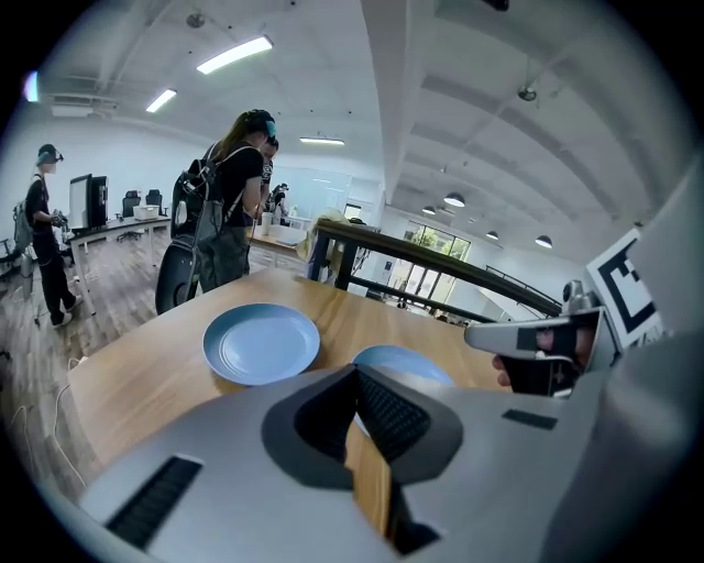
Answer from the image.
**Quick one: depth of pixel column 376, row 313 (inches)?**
23.3 inches

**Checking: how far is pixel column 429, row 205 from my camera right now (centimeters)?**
523.5 centimeters

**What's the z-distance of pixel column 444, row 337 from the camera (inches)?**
21.6 inches

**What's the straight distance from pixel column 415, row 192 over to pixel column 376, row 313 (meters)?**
6.025 meters

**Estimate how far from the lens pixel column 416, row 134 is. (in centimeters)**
275.4 centimeters

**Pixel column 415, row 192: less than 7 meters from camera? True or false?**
true

